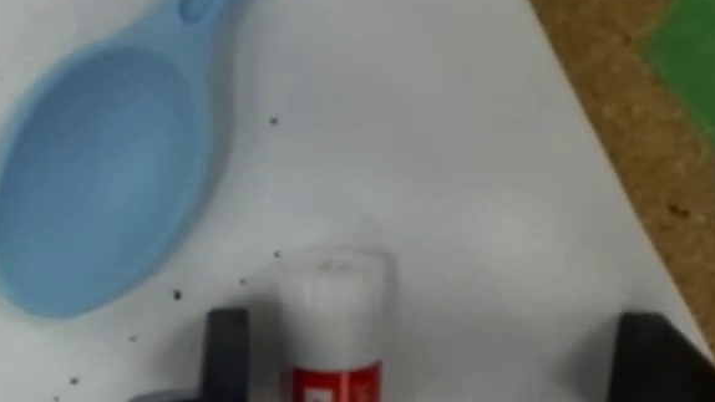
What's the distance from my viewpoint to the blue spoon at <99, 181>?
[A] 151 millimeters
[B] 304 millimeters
A
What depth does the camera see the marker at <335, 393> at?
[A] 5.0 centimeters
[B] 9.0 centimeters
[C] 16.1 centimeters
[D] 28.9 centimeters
C
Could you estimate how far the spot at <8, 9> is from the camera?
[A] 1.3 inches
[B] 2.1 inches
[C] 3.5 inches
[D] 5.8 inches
D
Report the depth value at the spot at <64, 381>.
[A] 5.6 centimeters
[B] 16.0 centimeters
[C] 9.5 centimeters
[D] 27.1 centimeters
B
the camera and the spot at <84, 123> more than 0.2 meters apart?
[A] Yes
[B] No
B
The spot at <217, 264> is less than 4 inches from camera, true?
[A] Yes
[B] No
B
